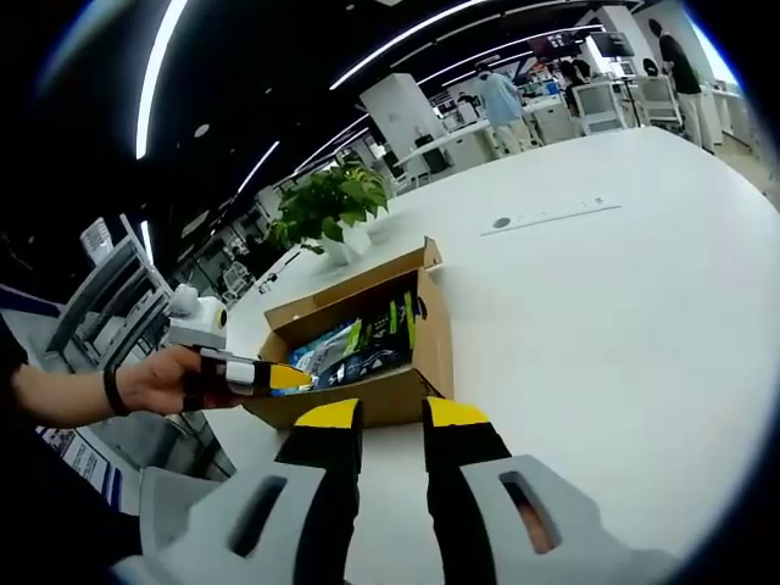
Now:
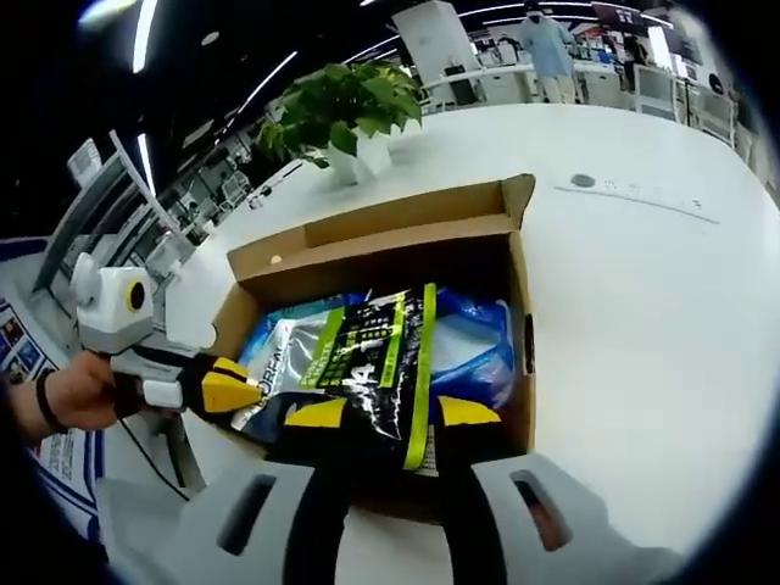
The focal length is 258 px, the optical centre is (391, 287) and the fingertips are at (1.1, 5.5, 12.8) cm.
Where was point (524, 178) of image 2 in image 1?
[429, 241]
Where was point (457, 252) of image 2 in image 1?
[395, 287]
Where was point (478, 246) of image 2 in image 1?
[403, 282]
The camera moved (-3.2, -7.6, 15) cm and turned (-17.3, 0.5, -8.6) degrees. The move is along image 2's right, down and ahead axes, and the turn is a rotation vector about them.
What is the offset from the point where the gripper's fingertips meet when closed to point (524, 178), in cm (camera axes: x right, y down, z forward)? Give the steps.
Match in image 1: (429, 241)
Lens distortion: too large to triangulate
Estimated depth ~ 14.3 cm
Right of the camera ~ 8.8 cm
Down from the camera ~ -7.3 cm
Offset = (right, down, depth) - fingertips = (8.8, -7.3, 14.3) - (1.1, 5.5, 12.8) = (7.7, -12.8, 1.5) cm
Would closing now pinch that exact spot? no
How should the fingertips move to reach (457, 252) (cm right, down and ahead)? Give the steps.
Match in image 1: (395, 287)
Lens distortion: small
Corrected for the turn = (395, 287) rotated by (17.3, -0.5, 8.6) degrees = (399, 207)
Disparity in x = 399 - 457 = -58 px
Pixels from centre = 399 - 391 = 8 px
Depth = (focal length * move right - pixels from centre * move ahead) / disparity = (258 * (-3.2) - 8 * 15) / (-58) = (-825.6 - 120) / (-58) = -945.6 / (-58) = 16.3 cm
Right of the camera ~ 4.3 cm
Down from the camera ~ -2.3 cm
Offset = (right, down, depth) - fingertips = (4.3, -2.3, 16.3) - (1.1, 5.5, 12.8) = (3.2, -7.8, 3.5) cm
Would closing now pinch that exact spot? no
